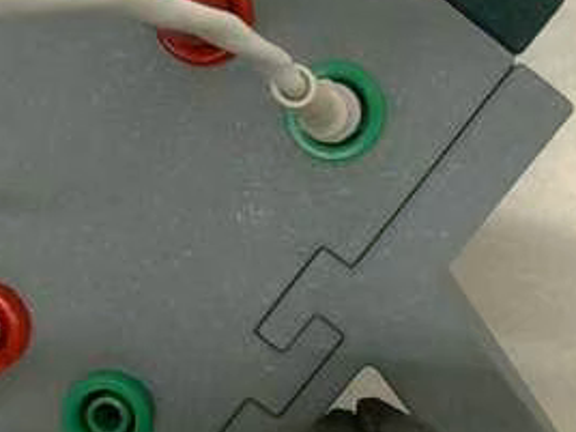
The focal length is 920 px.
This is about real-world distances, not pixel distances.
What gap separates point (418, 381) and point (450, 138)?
3.6 centimetres

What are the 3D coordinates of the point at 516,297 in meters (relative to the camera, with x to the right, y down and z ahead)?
(0.039, 0.014, 0.156)

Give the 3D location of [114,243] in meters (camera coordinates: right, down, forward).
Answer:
(-0.025, 0.004, 0.134)

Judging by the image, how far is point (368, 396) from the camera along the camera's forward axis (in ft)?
0.44

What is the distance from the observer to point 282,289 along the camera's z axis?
5.22 inches

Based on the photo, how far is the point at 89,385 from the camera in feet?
0.45

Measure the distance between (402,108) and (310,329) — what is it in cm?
3.4

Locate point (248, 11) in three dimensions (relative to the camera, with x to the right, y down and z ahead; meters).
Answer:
(-0.005, -0.027, 0.125)

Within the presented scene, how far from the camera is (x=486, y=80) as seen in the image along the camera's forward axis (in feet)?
0.41

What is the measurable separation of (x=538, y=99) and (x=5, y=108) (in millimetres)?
75

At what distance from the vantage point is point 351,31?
12.6 cm

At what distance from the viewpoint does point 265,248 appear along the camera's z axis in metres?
0.13

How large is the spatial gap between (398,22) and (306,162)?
2.3 cm

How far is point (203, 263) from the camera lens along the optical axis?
13.3cm

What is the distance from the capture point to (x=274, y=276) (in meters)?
0.13

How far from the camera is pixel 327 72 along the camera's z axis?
12.6 cm

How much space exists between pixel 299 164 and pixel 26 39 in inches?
1.68

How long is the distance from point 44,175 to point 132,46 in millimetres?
23
